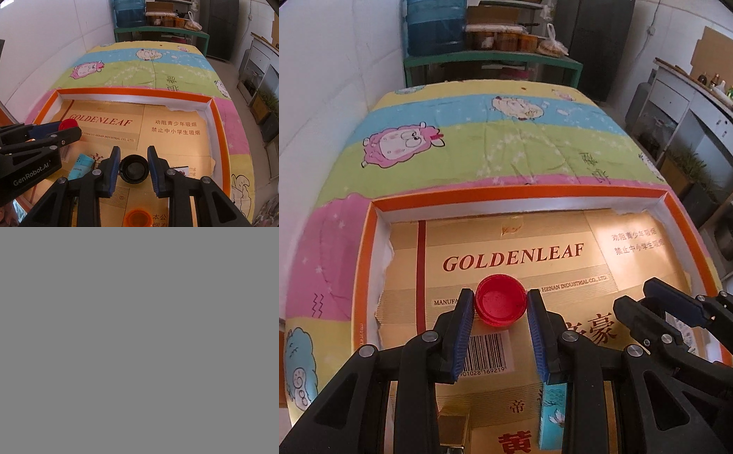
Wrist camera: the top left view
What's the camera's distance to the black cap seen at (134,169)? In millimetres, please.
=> About 118 mm.
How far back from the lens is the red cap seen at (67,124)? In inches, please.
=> About 5.8 in.
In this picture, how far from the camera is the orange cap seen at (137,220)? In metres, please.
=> About 0.089 m.
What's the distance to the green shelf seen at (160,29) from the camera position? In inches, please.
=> About 30.5 in.
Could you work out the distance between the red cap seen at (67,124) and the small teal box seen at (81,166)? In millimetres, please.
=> About 64 mm.
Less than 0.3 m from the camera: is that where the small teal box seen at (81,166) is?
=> Yes.
